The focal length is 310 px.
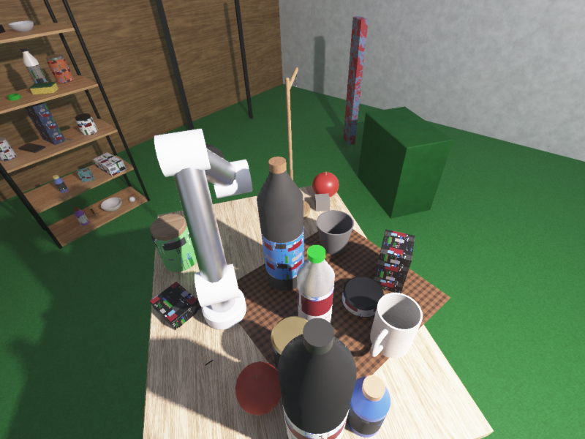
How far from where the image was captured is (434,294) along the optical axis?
694 mm

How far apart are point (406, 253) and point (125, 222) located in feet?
6.805

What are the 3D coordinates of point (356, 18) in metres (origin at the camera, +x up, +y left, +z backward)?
(1.468, -0.468, -2.302)

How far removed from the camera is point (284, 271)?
26.29 inches

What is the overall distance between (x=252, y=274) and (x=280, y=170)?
0.312 m

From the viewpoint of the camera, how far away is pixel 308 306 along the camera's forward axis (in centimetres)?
58.0

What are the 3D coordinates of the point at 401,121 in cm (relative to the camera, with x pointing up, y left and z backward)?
(63.3, -69.9, -202.5)

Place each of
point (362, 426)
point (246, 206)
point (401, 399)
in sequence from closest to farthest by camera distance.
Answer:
point (362, 426), point (401, 399), point (246, 206)

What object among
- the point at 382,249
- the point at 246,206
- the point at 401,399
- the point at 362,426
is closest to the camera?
the point at 362,426

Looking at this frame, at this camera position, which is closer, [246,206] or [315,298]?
[315,298]

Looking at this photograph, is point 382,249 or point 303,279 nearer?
point 303,279

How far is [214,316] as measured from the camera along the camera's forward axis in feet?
2.071

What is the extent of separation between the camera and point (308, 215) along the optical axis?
0.901m

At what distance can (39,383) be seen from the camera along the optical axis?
137.9cm

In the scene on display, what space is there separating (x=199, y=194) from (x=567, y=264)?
2135mm

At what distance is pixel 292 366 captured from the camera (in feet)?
1.078

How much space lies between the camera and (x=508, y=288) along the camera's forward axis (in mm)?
1670

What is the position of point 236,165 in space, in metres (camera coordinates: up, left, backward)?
(0.107, 0.112, -0.628)

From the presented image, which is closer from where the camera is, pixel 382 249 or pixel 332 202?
pixel 382 249

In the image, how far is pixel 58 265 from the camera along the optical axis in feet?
6.212

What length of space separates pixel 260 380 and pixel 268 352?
0.107 meters

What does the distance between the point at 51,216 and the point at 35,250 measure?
1.150 ft

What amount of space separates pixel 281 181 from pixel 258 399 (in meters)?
0.351
